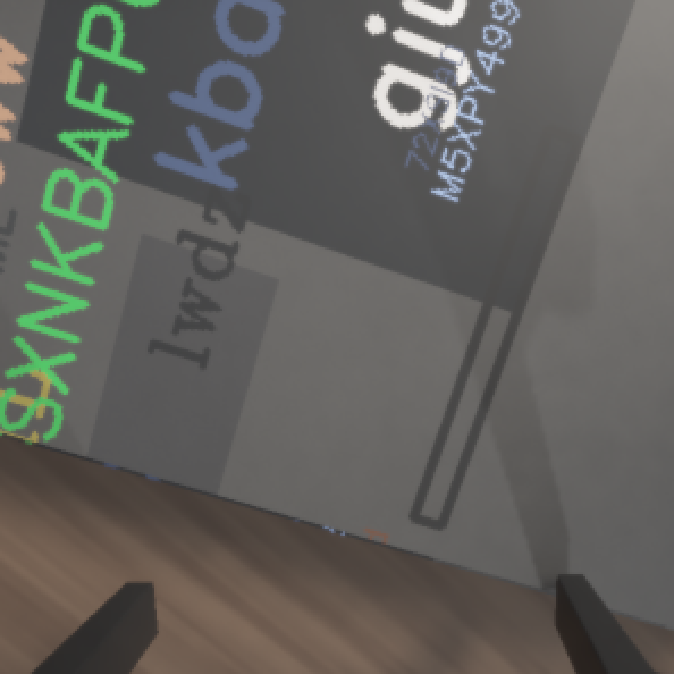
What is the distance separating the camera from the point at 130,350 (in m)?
0.121

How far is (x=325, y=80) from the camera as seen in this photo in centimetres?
11.6

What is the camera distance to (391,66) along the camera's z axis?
0.115m

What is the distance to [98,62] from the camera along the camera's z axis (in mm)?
118

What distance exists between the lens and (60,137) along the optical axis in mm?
119

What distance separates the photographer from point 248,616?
156mm

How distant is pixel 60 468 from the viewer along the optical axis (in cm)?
15.5

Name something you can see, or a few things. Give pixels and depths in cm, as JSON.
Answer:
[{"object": "book", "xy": [420, 159], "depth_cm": 11.6}]

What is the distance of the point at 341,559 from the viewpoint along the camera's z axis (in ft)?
0.503
